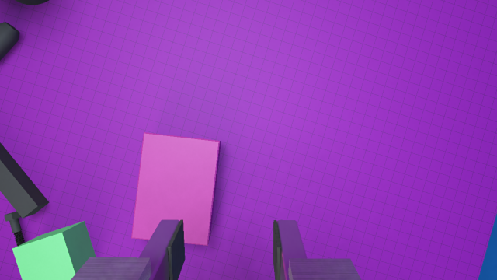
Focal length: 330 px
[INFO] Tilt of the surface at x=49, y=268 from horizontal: 0 degrees
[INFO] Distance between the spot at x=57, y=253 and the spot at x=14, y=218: 0.055m
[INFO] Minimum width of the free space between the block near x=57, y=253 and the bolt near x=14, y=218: 0.010m
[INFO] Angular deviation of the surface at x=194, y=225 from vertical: 90 degrees
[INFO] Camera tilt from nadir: 3 degrees
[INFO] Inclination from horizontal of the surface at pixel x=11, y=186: 0 degrees
